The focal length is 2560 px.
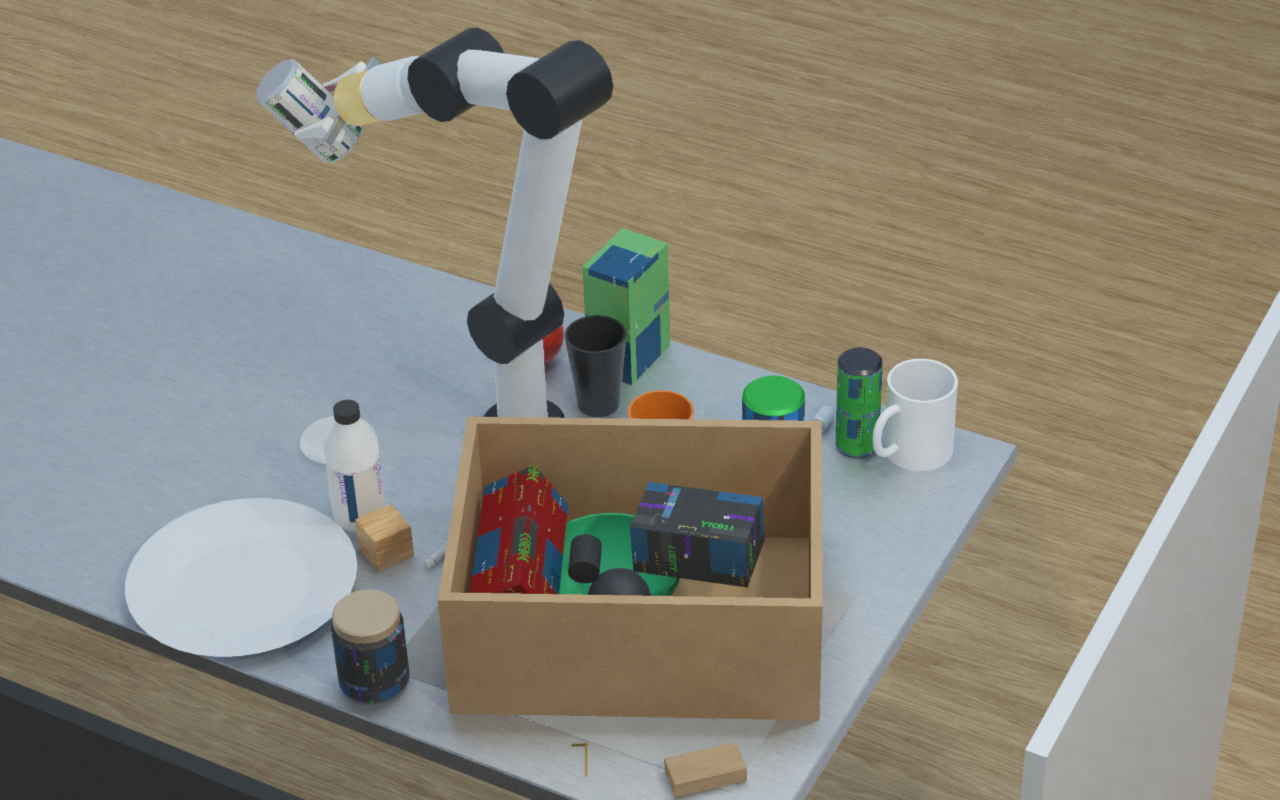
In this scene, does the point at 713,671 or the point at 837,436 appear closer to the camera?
the point at 713,671

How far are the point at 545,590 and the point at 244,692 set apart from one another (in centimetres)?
123.6

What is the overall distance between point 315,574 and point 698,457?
0.461m

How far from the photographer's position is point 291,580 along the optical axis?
2936 mm

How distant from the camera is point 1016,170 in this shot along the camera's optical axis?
4.906m

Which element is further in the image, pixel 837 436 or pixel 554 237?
pixel 837 436

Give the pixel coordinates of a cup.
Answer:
(596, 363)

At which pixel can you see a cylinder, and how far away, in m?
(585,558), 2.746 m

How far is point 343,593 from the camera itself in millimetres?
2894

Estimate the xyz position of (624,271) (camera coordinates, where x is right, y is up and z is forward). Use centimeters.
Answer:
(-1.9, 15.7, 311.6)

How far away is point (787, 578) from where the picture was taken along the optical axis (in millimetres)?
2918

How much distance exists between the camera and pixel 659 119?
5.077 m

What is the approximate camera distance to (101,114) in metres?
5.145

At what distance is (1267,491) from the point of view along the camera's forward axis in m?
4.172

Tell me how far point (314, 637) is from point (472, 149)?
7.460ft

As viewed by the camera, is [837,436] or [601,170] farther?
[601,170]

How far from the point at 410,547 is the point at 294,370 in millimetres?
394

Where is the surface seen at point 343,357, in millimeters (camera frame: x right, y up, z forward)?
(-378, 54, 3261)

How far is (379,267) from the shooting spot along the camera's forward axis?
3.410m
